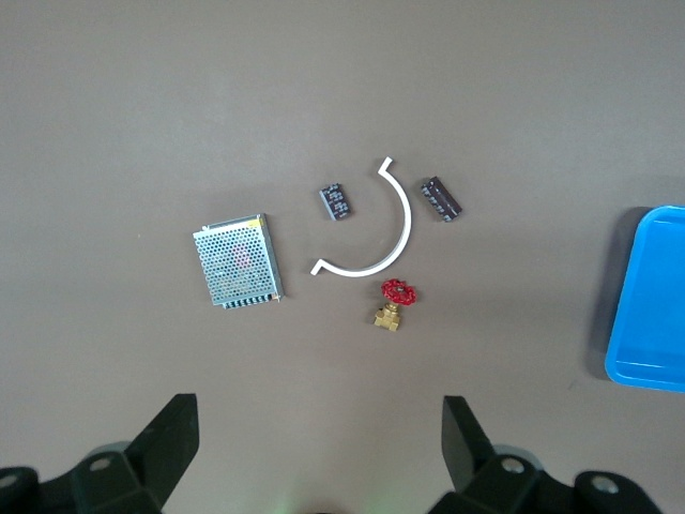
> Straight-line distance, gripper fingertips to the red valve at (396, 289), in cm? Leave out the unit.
44.0
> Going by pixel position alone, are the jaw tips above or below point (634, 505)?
above
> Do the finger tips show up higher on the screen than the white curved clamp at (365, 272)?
no
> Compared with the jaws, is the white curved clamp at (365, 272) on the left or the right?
right
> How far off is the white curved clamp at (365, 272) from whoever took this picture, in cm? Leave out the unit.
60.0
